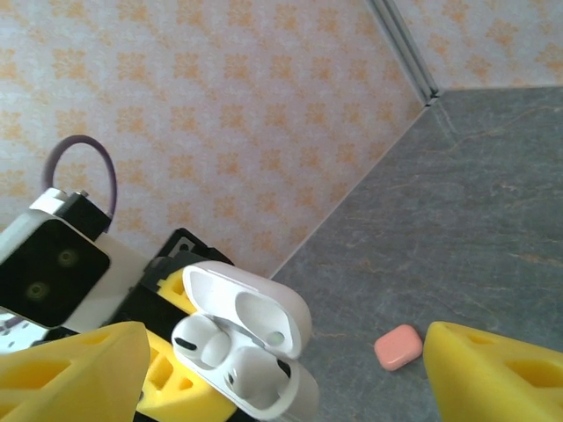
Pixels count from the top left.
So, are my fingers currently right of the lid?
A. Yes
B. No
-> A
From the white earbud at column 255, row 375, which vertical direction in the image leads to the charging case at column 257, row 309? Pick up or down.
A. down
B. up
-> B
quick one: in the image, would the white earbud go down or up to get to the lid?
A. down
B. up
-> B
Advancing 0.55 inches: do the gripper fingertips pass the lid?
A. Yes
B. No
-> B
